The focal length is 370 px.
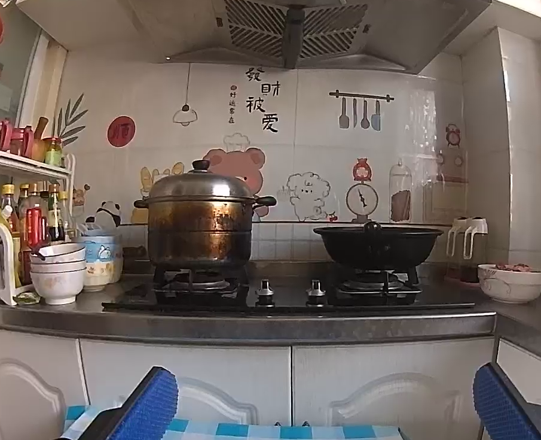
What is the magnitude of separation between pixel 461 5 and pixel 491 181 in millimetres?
546

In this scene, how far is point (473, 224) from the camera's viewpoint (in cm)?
92.7

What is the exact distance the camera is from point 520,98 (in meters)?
0.88

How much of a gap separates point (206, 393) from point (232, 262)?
299 millimetres

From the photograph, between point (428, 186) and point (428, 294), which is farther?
point (428, 186)

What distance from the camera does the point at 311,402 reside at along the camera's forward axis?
1.989 ft

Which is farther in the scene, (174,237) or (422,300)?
(174,237)

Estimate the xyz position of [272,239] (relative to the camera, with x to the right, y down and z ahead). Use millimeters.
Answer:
(6, 61, 1143)

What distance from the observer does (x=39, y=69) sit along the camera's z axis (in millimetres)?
1042

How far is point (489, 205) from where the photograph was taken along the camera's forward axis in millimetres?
983

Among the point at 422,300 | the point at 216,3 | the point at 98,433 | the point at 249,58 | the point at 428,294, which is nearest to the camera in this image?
the point at 98,433

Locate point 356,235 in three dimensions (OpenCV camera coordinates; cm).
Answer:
(18.3, 3.2, 76.9)

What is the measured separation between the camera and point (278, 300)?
703mm

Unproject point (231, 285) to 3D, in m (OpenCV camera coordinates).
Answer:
(-0.092, 0.149, 0.835)

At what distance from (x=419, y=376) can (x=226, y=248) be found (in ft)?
1.57

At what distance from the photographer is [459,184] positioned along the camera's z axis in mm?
1139

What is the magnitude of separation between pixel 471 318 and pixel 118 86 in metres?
1.26

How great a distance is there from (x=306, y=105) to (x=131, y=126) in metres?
0.58

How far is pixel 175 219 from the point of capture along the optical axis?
778 mm

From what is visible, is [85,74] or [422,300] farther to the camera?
[85,74]

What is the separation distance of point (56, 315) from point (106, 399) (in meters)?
0.19

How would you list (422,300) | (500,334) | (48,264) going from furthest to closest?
1. (422,300)
2. (48,264)
3. (500,334)

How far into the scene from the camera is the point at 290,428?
58.0 cm
